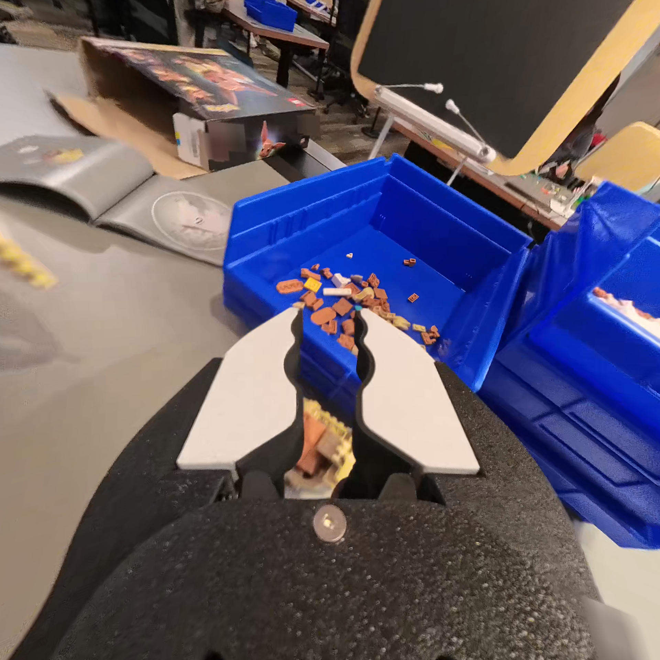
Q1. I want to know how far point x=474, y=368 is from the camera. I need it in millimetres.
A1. The depth is 188mm.

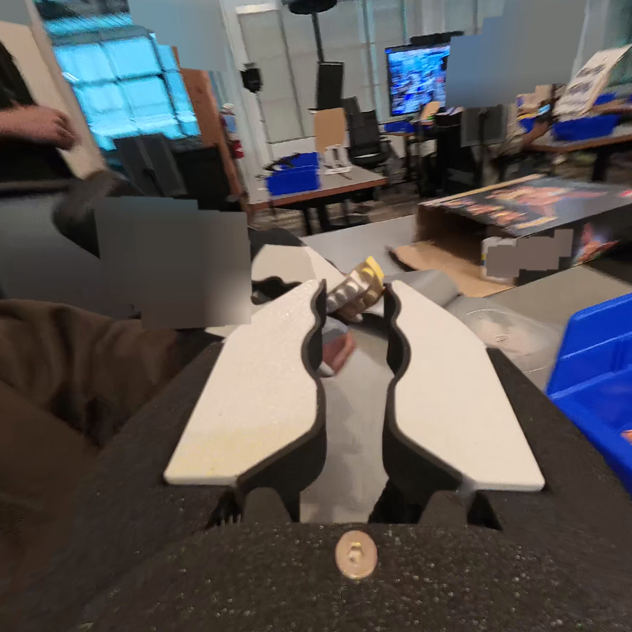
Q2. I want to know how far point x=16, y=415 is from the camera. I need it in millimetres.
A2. The depth is 329mm.

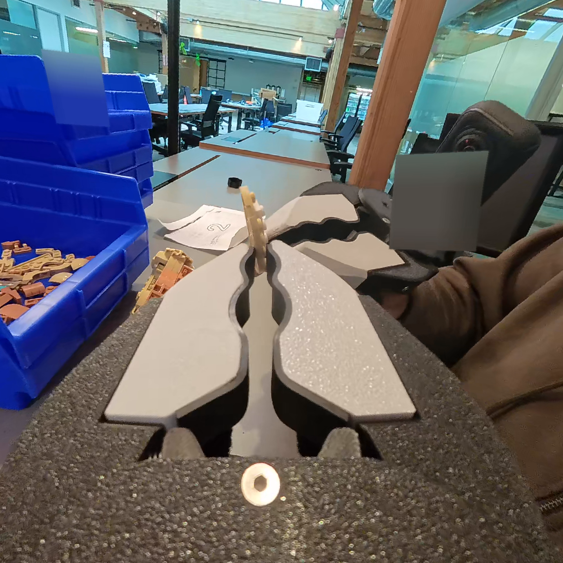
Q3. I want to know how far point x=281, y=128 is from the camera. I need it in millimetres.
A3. The depth is 4587mm.

